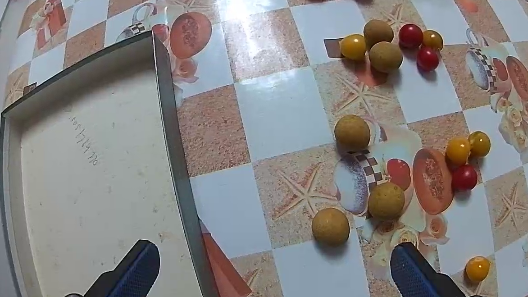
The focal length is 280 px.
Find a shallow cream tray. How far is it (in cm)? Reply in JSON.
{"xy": [94, 175], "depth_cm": 20.4}
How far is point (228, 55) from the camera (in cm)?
21.9
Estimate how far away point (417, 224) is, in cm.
19.0
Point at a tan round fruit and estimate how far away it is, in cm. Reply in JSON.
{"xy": [329, 226], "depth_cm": 17.4}
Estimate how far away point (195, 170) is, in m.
0.21
